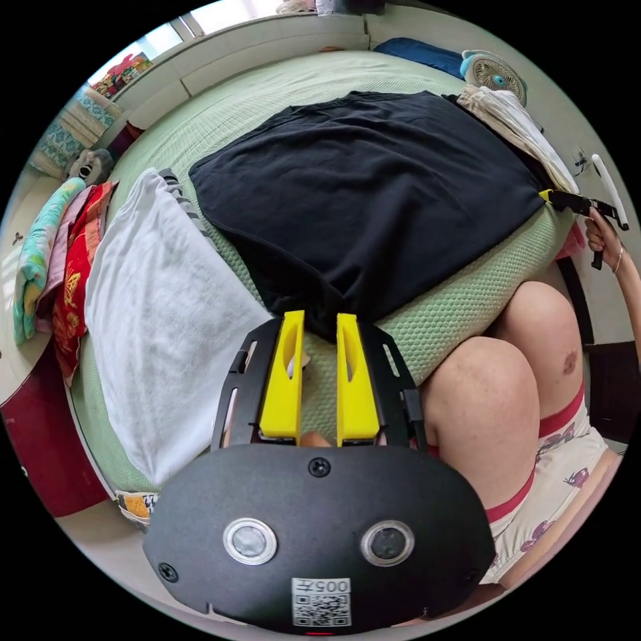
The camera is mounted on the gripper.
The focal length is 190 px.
Is the white folded cloth @ <167, 314> further away from the camera than the black t-shirt @ <360, 200>? Write 1 for yes and 0 for no.
=> 0
How far away does the green mattress @ <460, 314> sit from the point where this was shot?
=> Close to 182 mm.
is pixel <212, 346> behind pixel <347, 161> depth-wise
Write 1 for yes and 0 for no.
=> 0
Tell me: pixel <371, 378> or pixel <435, 292>, which is nearer the camera?
=> Looks like pixel <371, 378>.
Quick one: pixel <281, 254> or pixel <391, 435>, which is farther out from the camera?
=> Pixel <281, 254> is deeper.
